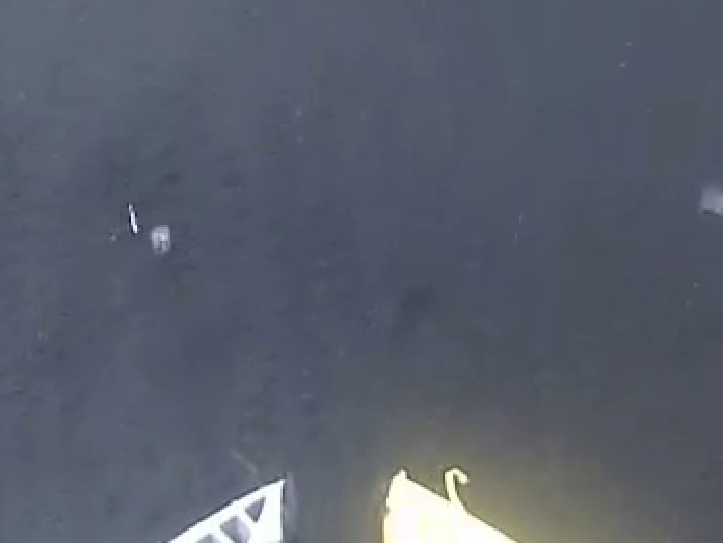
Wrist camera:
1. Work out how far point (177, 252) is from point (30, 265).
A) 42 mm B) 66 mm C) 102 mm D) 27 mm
A
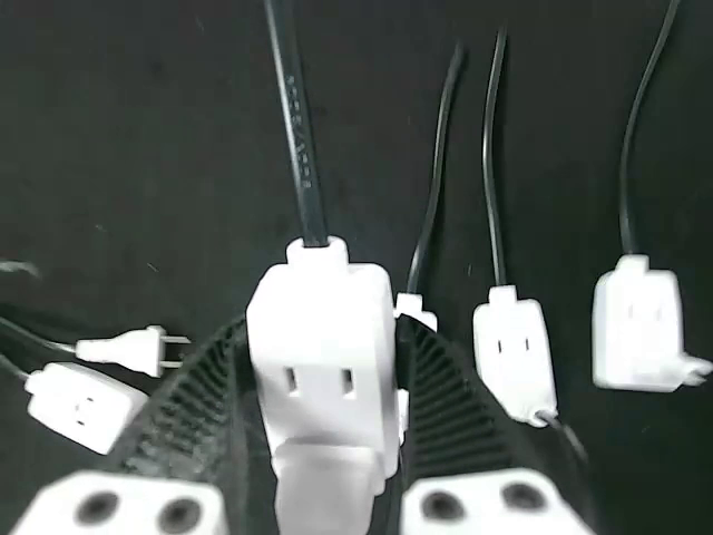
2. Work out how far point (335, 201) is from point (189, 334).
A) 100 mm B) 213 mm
A
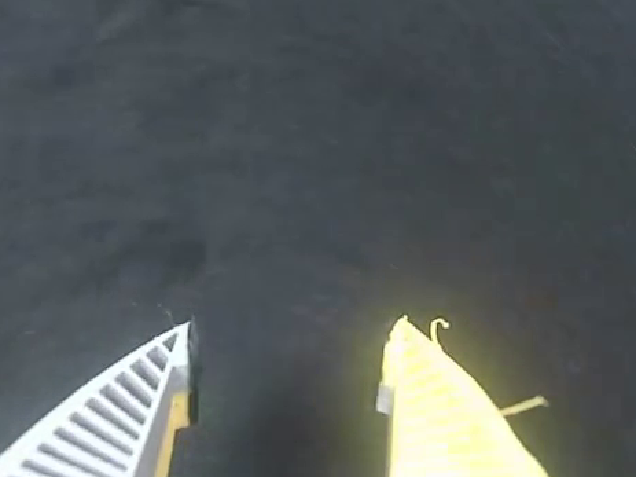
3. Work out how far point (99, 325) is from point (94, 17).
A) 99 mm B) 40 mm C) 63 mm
A
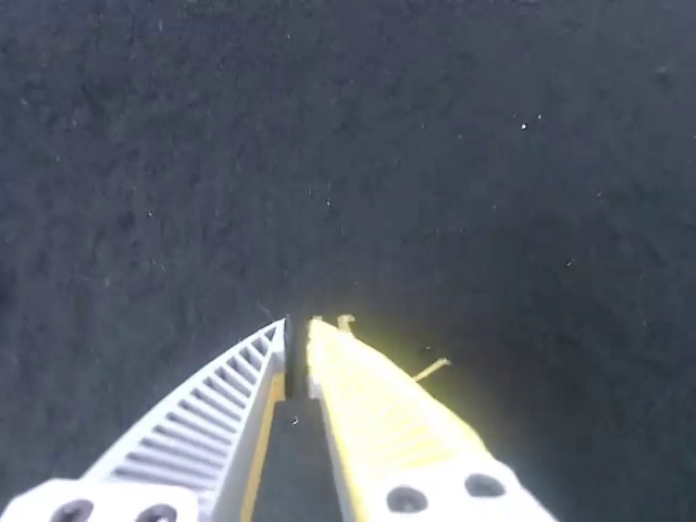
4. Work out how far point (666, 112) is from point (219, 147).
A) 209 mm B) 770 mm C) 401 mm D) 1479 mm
A
